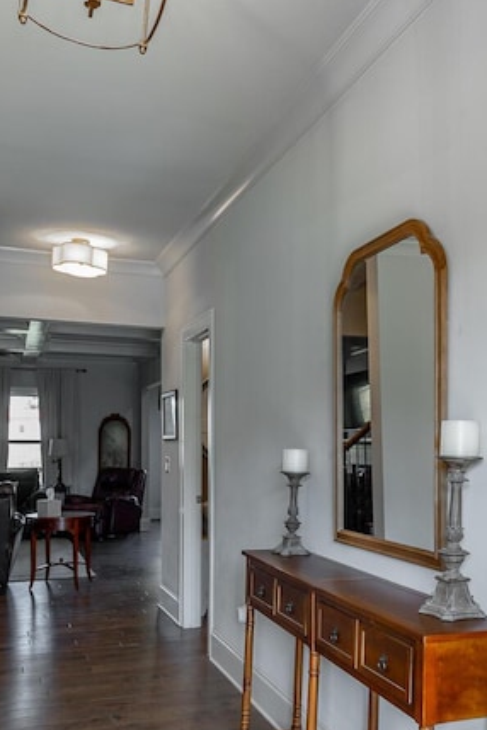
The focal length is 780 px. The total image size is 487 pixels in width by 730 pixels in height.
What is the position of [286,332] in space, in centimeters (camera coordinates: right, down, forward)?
(21, -13, 360)

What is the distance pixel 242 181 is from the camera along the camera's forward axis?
4.29 meters

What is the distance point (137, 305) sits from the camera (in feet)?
20.7

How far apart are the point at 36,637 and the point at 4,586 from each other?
1.82 metres

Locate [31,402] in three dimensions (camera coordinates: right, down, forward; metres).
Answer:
(-3.23, 0.64, 12.34)

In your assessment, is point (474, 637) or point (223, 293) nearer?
point (474, 637)

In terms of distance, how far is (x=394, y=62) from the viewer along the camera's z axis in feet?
8.78

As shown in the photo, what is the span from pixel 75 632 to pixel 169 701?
1768 mm

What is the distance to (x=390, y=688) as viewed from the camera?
6.20 feet

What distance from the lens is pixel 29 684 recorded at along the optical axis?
14.0ft

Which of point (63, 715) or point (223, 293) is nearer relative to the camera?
point (63, 715)

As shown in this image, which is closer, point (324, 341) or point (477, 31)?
point (477, 31)

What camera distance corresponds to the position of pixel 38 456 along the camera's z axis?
12.3 meters

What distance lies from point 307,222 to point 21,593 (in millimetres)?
5033

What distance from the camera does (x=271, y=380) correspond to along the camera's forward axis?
12.5 feet

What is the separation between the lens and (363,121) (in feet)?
9.48

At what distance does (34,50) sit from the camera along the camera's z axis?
10.3ft

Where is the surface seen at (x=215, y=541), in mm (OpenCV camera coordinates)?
(-163, 1088, 4661)

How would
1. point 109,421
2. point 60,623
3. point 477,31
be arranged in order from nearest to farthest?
point 477,31
point 60,623
point 109,421

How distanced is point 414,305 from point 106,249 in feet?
12.8

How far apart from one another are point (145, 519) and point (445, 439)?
35.2ft

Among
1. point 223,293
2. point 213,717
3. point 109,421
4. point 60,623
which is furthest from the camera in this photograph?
point 109,421

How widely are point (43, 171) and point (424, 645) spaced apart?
3537 mm
